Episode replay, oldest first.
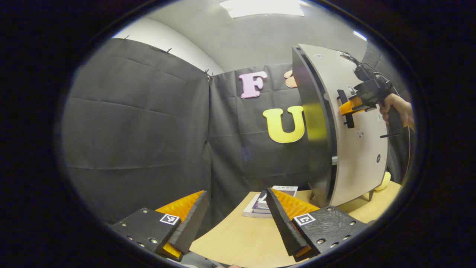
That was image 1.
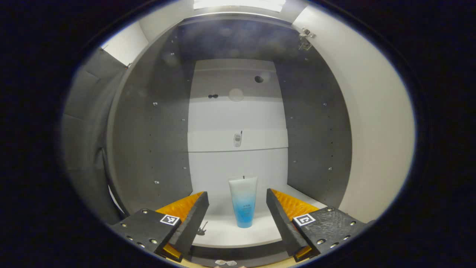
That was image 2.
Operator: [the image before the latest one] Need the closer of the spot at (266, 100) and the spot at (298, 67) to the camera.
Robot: The spot at (298, 67).
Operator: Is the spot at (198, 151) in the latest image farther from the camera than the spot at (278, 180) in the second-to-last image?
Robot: No.
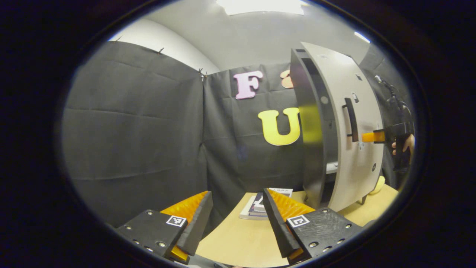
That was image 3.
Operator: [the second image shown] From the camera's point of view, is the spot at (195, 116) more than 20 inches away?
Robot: No.
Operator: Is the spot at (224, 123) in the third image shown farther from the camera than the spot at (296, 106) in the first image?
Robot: No.
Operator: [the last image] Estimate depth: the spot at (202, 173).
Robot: 19.5 inches.
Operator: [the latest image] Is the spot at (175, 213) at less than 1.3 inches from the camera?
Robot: No.
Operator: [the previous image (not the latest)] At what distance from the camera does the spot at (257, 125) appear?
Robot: 9.5 inches.
